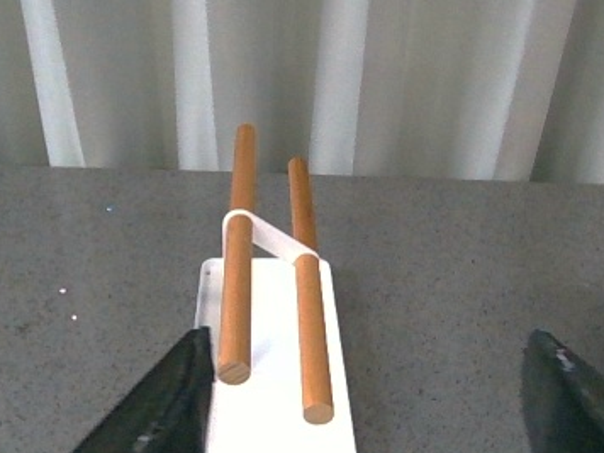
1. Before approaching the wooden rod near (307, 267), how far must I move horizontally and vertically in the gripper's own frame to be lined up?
Move the gripper 3 mm left and 163 mm down.
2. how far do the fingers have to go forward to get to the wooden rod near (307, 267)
Estimated 262 mm.
